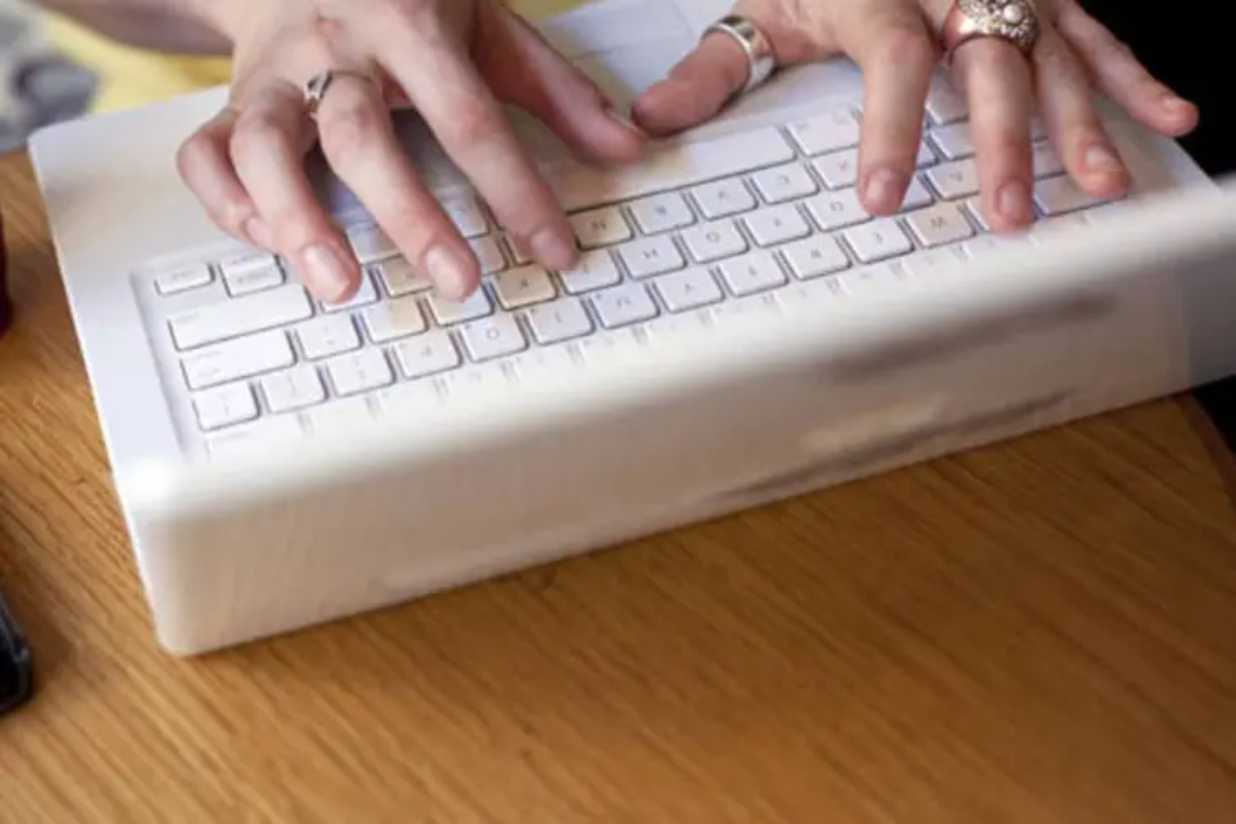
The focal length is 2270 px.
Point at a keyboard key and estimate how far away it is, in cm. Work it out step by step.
Location: (668, 170)
Edges: (556, 193), (786, 144)
Apparent span = √((786 − 556)² + (193 − 144)²) = 235 px
True span ≈ 7.2 cm
Depth = focal length × true span ÷ apparent span = 2270 × 7.2 ÷ 235 = 69.5 cm
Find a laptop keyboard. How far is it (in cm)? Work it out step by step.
Location: (582, 310)
Edges: (167, 376), (1057, 159)
Apparent span = √((1057 − 167)² + (376 − 159)²) = 916 px
True span ≈ 26.4 cm
Depth = focal length × true span ÷ apparent span = 2270 × 26.4 ÷ 916 = 65.4 cm
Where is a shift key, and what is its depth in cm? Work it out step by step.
Location: (239, 317)
Edges: (172, 333), (309, 300)
Apparent span = √((309 − 172)² + (333 − 300)²) = 141 px
True span ≈ 4.0 cm
Depth = focal length × true span ÷ apparent span = 2270 × 4.0 ÷ 141 = 64.4 cm
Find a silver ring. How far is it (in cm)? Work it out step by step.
Location: (749, 46)
Edges: (727, 15), (767, 79)
Apparent span = √((767 − 727)² + (79 − 15)²) = 75 px
True span ≈ 2.4 cm
Depth = focal length × true span ÷ apparent span = 2270 × 2.4 ÷ 75 = 72.6 cm
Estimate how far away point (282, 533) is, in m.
0.608
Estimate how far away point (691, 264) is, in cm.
65.7
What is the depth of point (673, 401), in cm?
62.3
